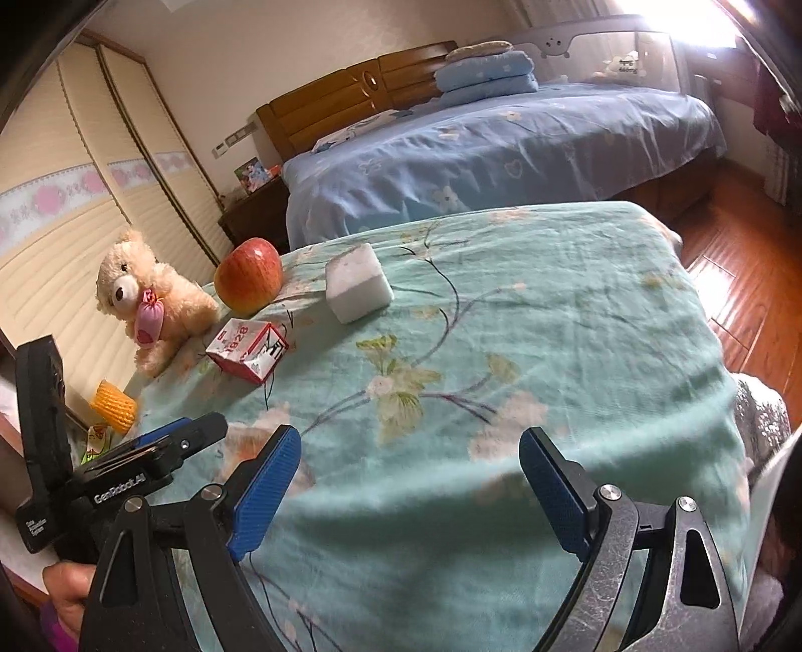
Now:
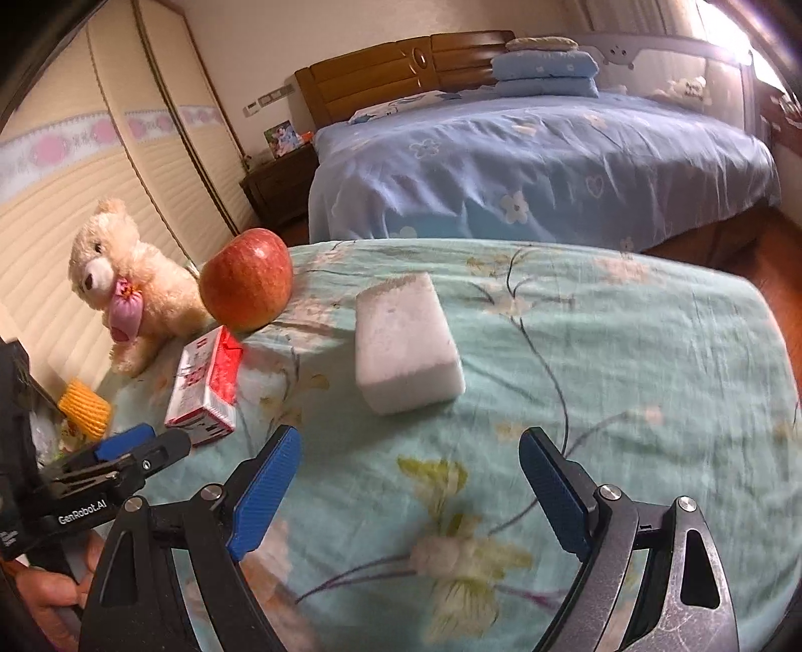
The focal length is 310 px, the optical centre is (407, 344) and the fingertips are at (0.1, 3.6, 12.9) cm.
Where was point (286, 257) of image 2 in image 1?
[276, 255]
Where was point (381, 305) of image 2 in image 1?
[340, 263]
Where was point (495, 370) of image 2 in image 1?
[413, 286]
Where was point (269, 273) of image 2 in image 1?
[266, 264]
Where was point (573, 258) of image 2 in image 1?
[472, 217]
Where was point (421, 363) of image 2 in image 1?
[362, 280]
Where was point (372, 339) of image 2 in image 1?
[334, 280]
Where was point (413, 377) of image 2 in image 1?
[358, 288]
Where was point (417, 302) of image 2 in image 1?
[361, 255]
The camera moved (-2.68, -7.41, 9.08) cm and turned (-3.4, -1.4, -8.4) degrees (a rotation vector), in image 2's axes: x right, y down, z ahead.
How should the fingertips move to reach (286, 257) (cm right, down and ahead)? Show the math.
In image 1: (276, 255)
Lens distortion: too large to triangulate
Depth by eye ≈ 24.5 cm
Right of the camera ≈ -10.4 cm
Down from the camera ≈ -7.5 cm
Offset = (right, down, depth) - fingertips = (-10.4, -7.5, 24.5) - (0.1, 3.6, 12.9) = (-10.5, -11.1, 11.6) cm
Would closing now pinch that exact spot? no
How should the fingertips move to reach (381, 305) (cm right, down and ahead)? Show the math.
In image 1: (340, 263)
Lens distortion: too large to triangulate
Depth by eye ≈ 17.3 cm
Right of the camera = (x - centre x) · depth / focal length = (381 - 407) · 17.3 / 310 = -1.5 cm
Down from the camera = (y - centre y) · depth / focal length = (305 - 344) · 17.3 / 310 = -2.2 cm
Offset = (right, down, depth) - fingertips = (-1.5, -2.2, 17.3) - (0.1, 3.6, 12.9) = (-1.6, -5.8, 4.4) cm
Would closing now pinch that exact spot? no
